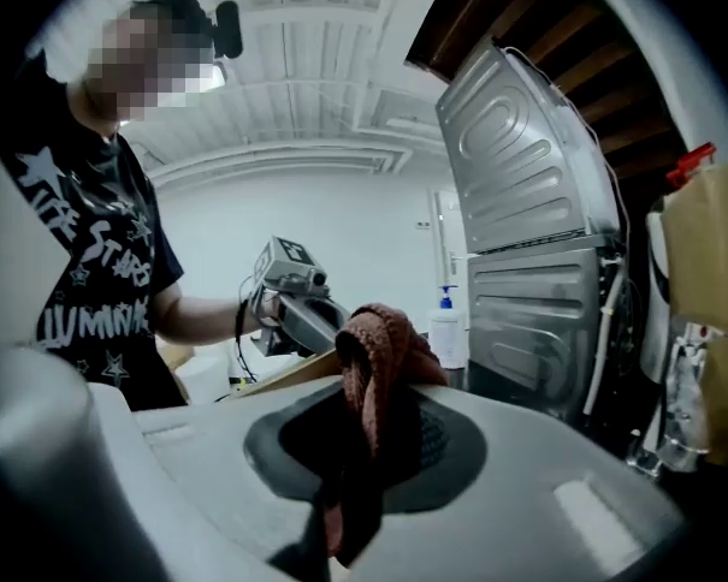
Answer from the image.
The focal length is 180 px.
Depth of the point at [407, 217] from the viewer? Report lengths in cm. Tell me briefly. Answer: Roughly 222 centimetres from the viewpoint.
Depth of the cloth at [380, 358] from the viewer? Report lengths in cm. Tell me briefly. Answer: Roughly 9 centimetres from the viewpoint.
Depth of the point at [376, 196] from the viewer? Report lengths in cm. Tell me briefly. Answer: Roughly 215 centimetres from the viewpoint.
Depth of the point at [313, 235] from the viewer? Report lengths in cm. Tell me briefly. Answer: Roughly 203 centimetres from the viewpoint.
